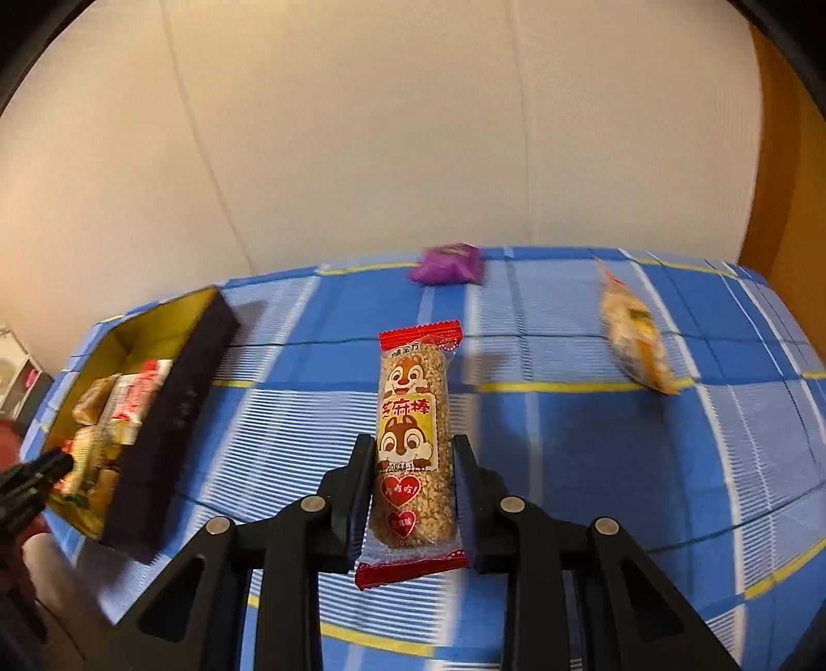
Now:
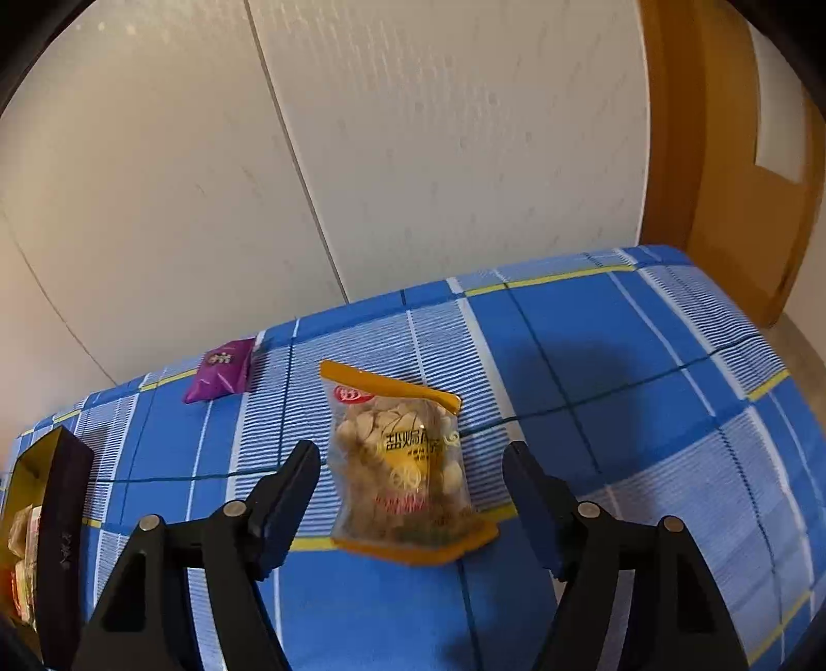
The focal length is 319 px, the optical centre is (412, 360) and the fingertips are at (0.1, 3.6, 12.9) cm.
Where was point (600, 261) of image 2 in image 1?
[713, 266]
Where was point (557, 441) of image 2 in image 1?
[702, 354]
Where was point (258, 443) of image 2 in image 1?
[498, 318]
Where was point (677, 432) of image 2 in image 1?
[761, 374]
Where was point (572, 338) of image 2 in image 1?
[702, 304]
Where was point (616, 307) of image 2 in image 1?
[725, 298]
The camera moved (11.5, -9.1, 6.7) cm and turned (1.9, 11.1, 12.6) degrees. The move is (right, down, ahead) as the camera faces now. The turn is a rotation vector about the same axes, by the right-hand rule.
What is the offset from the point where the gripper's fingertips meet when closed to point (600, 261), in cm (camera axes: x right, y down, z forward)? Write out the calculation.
Match in image 1: (713, 266)
Lens distortion: too large to triangulate
Estimated depth ≈ 25.6 cm
Right of the camera ≈ 18.0 cm
Down from the camera ≈ -9.5 cm
From the fingertips = (right, down, depth) - fingertips = (18.0, -9.5, 25.6) - (0.1, 3.6, 12.9) = (17.9, -13.1, 12.7) cm
Is that point where the fingertips would close? no
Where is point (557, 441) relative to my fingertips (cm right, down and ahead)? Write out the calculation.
Match in image 1: (702, 354)
Lens distortion: too large to triangulate
Estimated depth ≈ 15.8 cm
Right of the camera ≈ 7.9 cm
Down from the camera ≈ 4.4 cm
From the fingertips = (right, down, depth) - fingertips = (7.9, 4.4, 15.8) - (0.1, 3.6, 12.9) = (7.8, 0.8, 2.9) cm
Is that point where the fingertips would close? no
